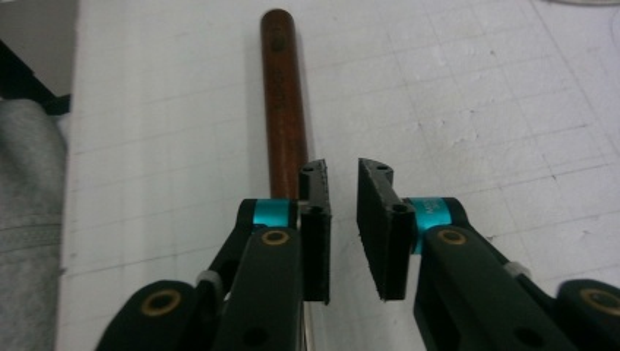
Query: For the log: distance between the spot at pixel column 478, row 151 and the spot at pixel column 525, row 160 (centimetres)? Answer in a sentence.
Result: In the real scene, the spot at pixel column 478, row 151 and the spot at pixel column 525, row 160 are separated by 2.0 centimeters, point to point.
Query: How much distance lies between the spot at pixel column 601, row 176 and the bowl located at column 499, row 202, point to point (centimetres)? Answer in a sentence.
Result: I can't answer that: there isn't a bowl in the photo.
